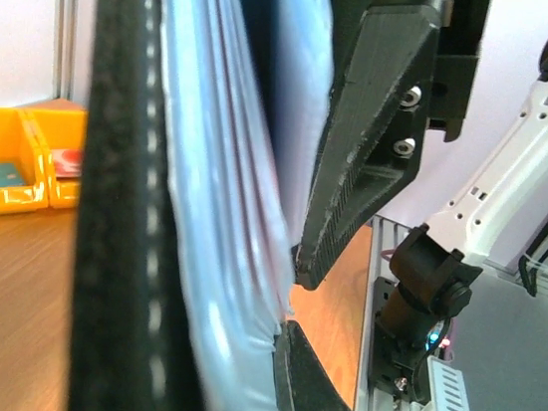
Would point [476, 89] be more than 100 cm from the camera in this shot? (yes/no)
no

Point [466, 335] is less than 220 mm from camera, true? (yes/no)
no

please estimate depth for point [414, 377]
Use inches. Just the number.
17.6

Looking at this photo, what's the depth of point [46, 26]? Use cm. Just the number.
73.9

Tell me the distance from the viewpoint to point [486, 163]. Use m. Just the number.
0.417

